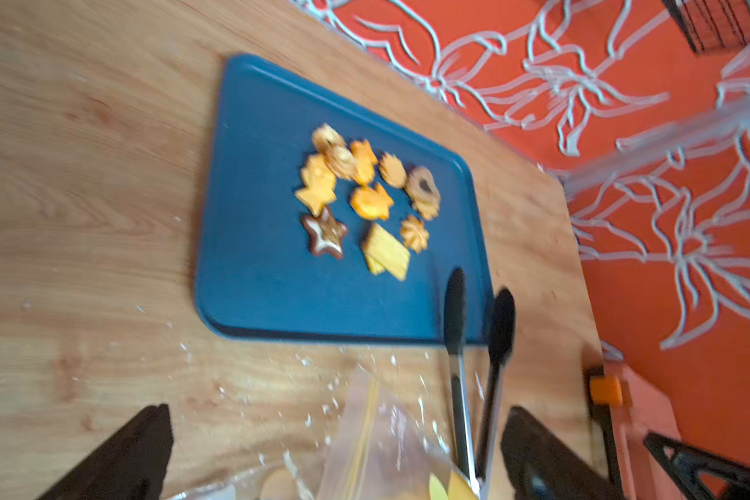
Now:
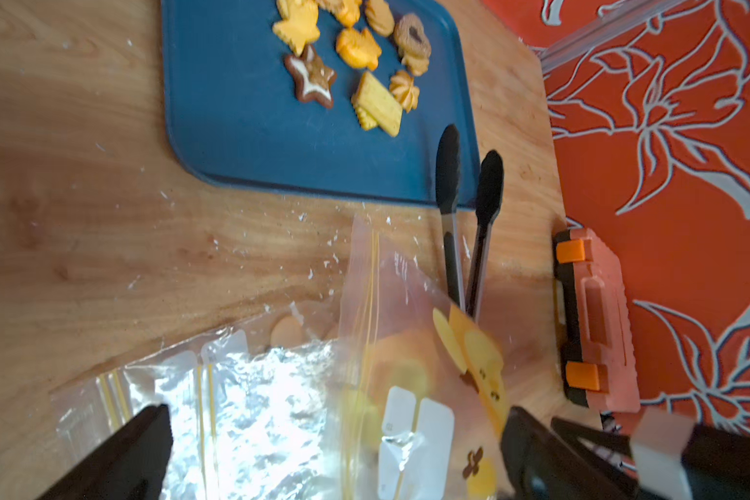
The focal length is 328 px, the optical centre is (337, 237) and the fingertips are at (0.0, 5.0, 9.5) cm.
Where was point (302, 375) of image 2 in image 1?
out of view
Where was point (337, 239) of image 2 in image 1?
[338, 382]
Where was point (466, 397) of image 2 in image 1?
out of view
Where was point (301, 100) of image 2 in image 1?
[314, 253]
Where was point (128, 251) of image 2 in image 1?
[144, 401]
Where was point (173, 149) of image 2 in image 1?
[196, 306]
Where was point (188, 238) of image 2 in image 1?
[198, 386]
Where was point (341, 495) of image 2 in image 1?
out of view
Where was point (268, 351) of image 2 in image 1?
out of view
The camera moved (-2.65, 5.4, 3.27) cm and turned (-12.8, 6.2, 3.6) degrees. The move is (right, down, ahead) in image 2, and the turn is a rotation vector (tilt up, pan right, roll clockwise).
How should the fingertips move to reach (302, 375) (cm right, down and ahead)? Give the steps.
Match in image 1: out of view, so can't triangulate
Depth ~ 24.1 cm
Right of the camera ~ -2.5 cm
Down from the camera ~ 9.5 cm
From the fingertips = (right, down, depth) - fingertips = (-2.5, 9.5, 24.1) - (0.0, 5.0, 9.5) = (-2.5, 4.5, 14.6) cm
Would closing now pinch that exact spot? no
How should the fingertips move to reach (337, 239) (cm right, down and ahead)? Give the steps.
Match in image 1: (338, 382)
Lens distortion: small, but non-square pixels can throw off triangulation
Depth ~ 28.4 cm
Right of the camera = (x - centre x) * depth / focal length = (337 - 337) * 28.4 / 328 = 0.0 cm
Down from the camera = (y - centre y) * depth / focal length = (239 - 237) * 28.4 / 328 = 0.2 cm
From the fingertips = (right, down, depth) - fingertips = (0.0, 0.2, 28.4) - (0.0, 5.0, 9.5) = (0.0, -4.8, 18.9) cm
Would closing now pinch that exact spot? no
